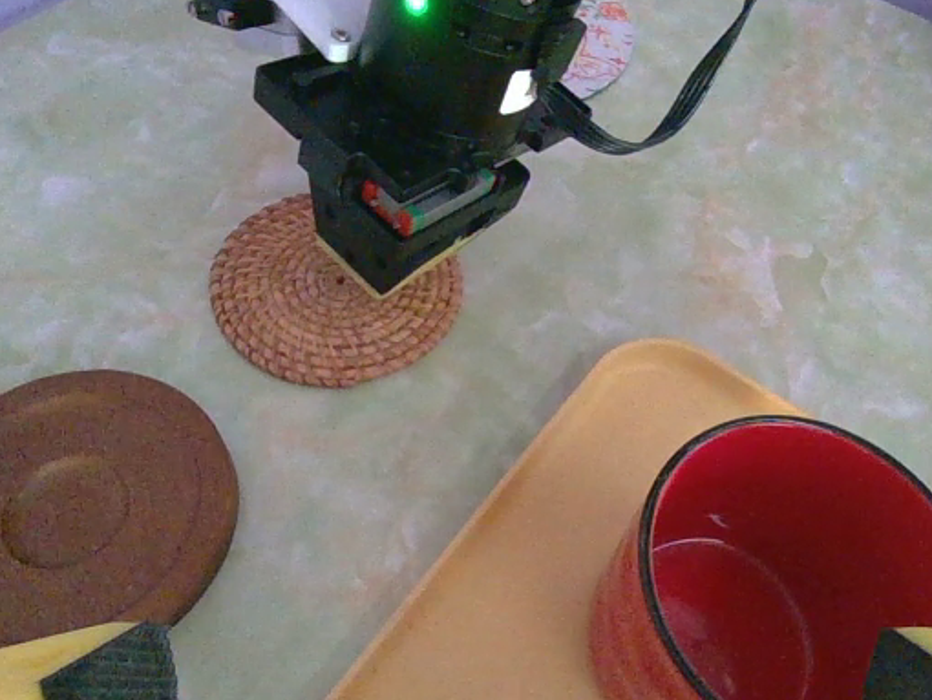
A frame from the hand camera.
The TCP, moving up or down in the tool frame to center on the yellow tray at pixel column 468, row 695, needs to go 13 centimetres down.
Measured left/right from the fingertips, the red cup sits 9 centimetres to the right.
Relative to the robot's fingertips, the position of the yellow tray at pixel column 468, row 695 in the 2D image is lower.
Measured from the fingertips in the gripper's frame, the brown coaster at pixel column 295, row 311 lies 9 centimetres to the left, 4 centimetres down and 21 centimetres forward.
